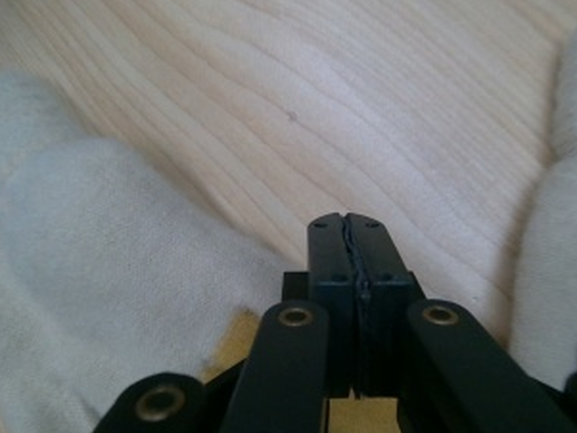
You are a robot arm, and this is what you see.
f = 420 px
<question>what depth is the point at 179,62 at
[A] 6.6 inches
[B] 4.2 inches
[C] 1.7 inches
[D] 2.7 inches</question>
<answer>A</answer>
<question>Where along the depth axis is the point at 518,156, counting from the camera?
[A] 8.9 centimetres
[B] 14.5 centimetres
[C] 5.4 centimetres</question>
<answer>B</answer>
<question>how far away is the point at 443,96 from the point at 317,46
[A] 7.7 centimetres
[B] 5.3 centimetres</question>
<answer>B</answer>
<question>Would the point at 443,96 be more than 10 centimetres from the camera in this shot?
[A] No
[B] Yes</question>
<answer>B</answer>
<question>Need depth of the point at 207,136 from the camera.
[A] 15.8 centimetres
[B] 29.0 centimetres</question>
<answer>A</answer>
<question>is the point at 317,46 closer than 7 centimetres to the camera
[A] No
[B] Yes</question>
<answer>A</answer>
